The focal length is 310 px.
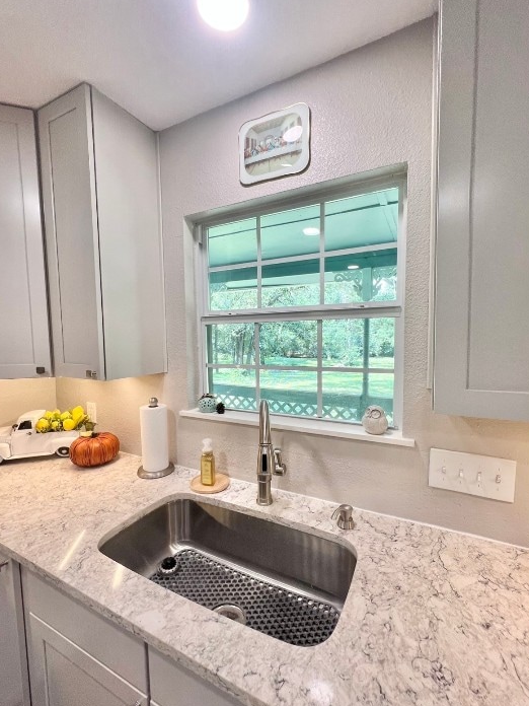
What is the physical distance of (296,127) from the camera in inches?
43.7

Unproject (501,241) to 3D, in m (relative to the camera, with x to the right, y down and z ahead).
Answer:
(0.49, -0.23, 0.65)

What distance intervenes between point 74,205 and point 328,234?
0.97 meters

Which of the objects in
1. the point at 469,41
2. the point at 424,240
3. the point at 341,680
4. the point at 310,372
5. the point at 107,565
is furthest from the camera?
the point at 310,372

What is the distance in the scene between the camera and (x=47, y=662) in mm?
830

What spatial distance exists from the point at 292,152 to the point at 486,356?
3.05ft

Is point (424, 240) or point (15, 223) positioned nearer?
point (424, 240)

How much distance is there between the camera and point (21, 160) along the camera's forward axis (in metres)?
1.29

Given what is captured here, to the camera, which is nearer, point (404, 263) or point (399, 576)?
point (399, 576)

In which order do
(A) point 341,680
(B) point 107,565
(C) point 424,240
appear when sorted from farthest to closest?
1. (C) point 424,240
2. (B) point 107,565
3. (A) point 341,680

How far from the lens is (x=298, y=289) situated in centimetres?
128

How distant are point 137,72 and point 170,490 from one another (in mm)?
1487

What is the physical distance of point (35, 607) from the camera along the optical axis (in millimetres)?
842

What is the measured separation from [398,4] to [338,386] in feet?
3.76

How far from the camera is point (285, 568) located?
103 cm

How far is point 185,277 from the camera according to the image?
1.37 metres

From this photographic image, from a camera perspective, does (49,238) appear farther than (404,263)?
Yes

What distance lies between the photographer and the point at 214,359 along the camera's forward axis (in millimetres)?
1469

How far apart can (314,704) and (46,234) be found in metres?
1.66

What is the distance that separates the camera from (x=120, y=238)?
123cm

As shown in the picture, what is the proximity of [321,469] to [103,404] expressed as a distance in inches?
45.7

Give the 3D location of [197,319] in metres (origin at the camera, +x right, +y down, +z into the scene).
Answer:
(-0.31, -0.15, 1.43)

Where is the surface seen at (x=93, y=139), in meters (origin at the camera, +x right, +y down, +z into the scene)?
(-0.61, -0.77, 1.15)
